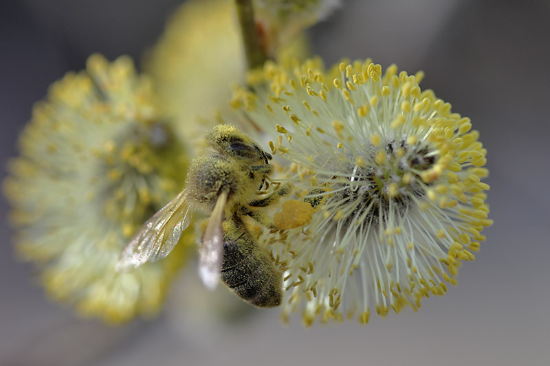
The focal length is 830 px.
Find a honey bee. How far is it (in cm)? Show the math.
Location: (225, 226)
Edges: (212, 287), (229, 125)
Size in pixels = √((229 − 212)² + (287 − 125)²) = 163 px
Real size ≈ 1.1 cm
Distance = focal length × real size ÷ size in pixels = 830 × 1.1 ÷ 163 = 5.6 cm
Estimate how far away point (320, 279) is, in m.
0.060
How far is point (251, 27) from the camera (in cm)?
6.6
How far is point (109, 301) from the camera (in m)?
0.076
